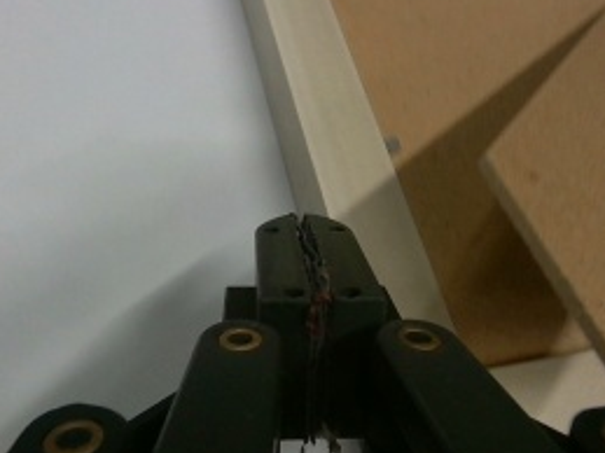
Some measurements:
Q: checking depth order, the spot at (47, 201) or the spot at (480, 309) nearer the camera?
A: spot at (47, 201)
Q: What is the depth value of the spot at (199, 26)? Measure in mm. Roughly is fine.
A: 175
Q: Which is nearest the camera out of the spot at (344, 344) and the spot at (216, 185)?
A: spot at (344, 344)
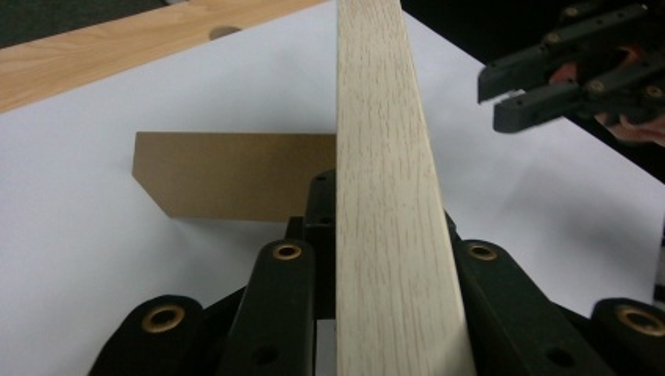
Q: checking depth order, the spot at (543, 83) or the spot at (171, 202) nearer the camera?
A: spot at (543, 83)
Q: What is the depth value of the spot at (156, 169)? Measure in mm. Roughly is fine.
A: 229
Q: Which is nearest the camera out of the spot at (121, 246) and the spot at (328, 235)?
A: spot at (328, 235)
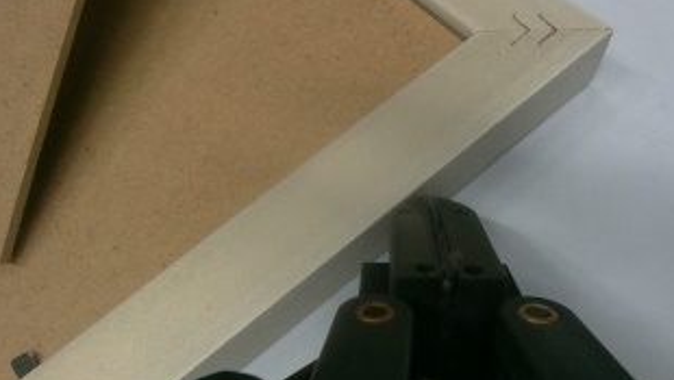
Q: What is the depth value of the spot at (307, 339)? Measure in mm. Roughly is fine.
A: 125
Q: Which is nearest the camera out of the spot at (668, 318) and the spot at (155, 263)?
A: spot at (668, 318)
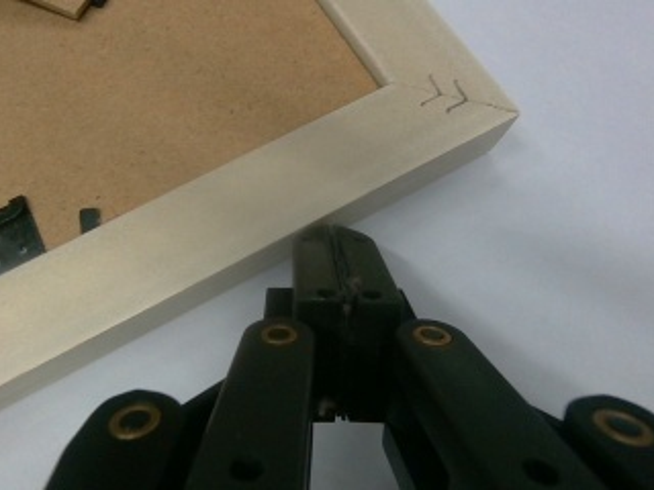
Q: What is the depth value of the spot at (211, 401)? Measure in mm. Roughly is fine.
A: 65
Q: Which is nearest the camera out of the spot at (17, 39) and the spot at (370, 109)?
A: spot at (370, 109)
